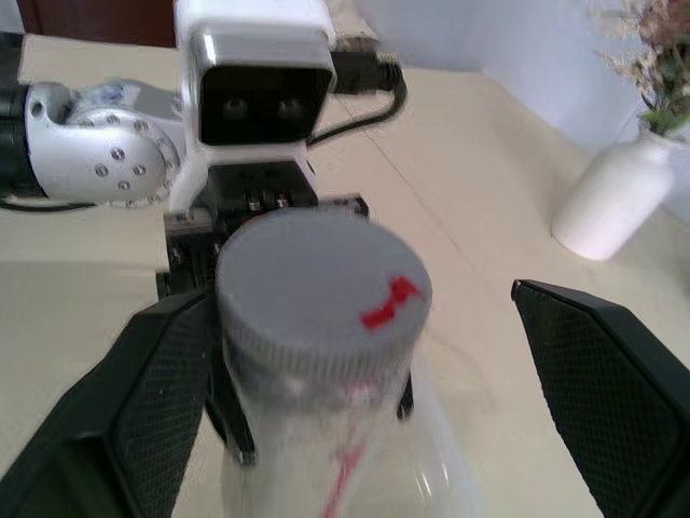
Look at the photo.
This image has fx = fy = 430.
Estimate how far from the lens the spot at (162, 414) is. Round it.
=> 0.07 m.
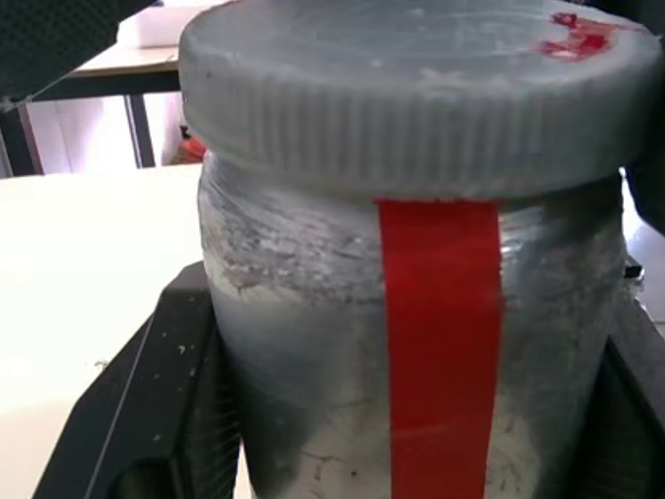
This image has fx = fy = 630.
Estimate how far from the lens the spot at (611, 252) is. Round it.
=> 0.06 m.
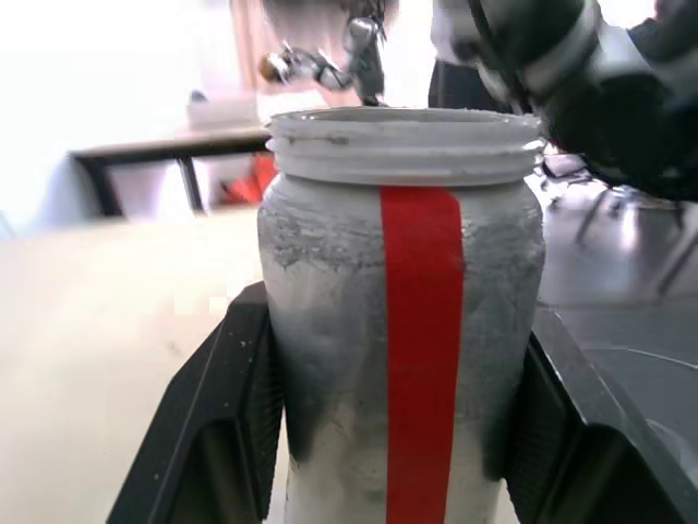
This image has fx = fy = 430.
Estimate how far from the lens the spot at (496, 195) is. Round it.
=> 0.06 m.
